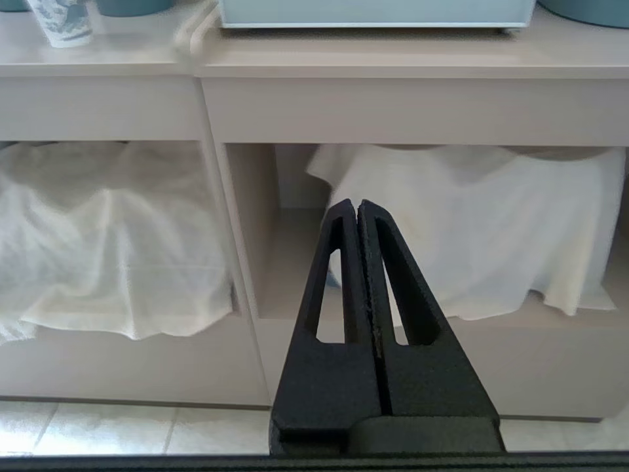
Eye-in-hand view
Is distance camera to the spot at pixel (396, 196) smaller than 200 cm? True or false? true
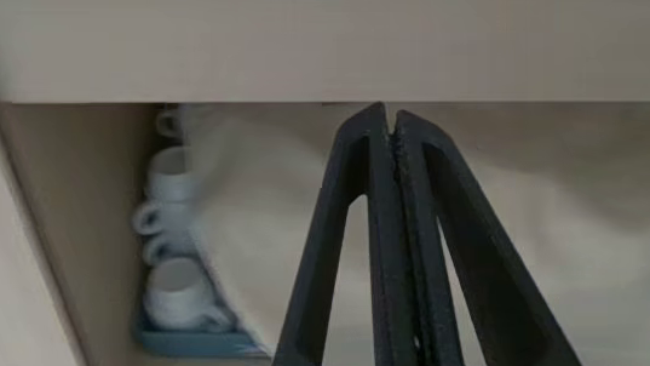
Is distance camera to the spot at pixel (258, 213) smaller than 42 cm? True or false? false
